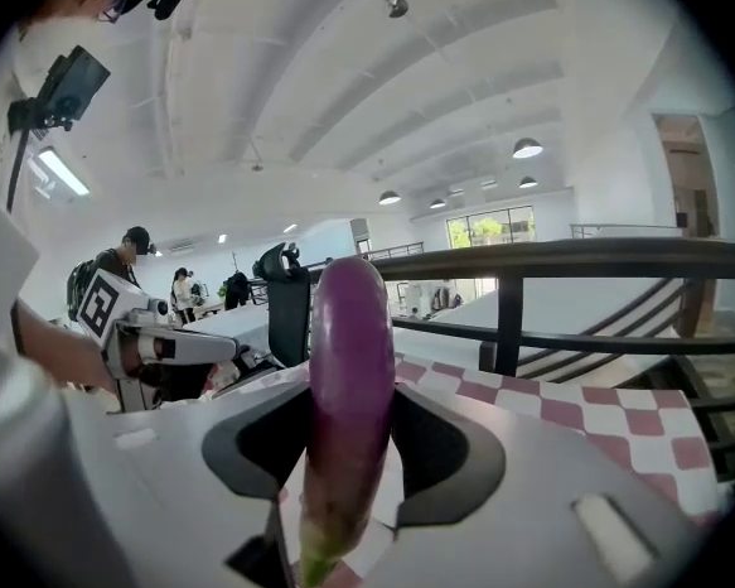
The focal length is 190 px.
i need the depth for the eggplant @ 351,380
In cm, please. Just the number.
8.4

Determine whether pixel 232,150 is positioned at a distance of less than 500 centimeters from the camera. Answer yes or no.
yes

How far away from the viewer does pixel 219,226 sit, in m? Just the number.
3.930

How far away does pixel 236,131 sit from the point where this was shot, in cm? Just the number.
227.6

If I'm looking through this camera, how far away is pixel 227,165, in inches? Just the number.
119.5

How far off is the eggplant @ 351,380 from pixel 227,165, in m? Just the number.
5.037

